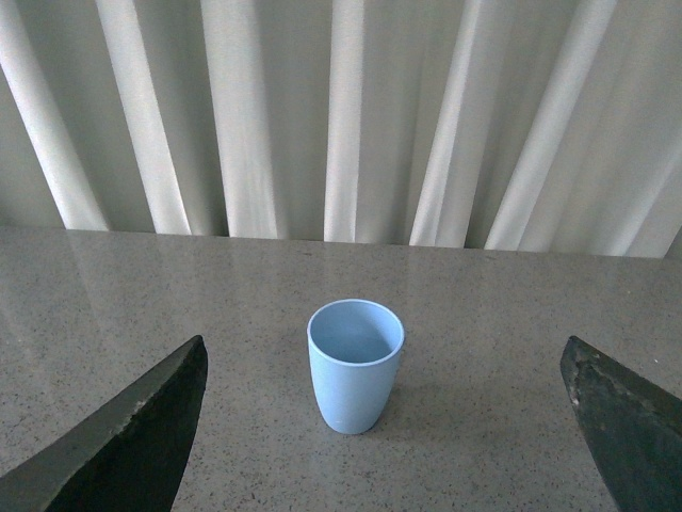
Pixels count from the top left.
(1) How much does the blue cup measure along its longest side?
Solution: around 4.6 inches
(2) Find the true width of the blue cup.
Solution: around 2.7 inches
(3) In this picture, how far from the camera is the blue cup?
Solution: around 15.4 inches
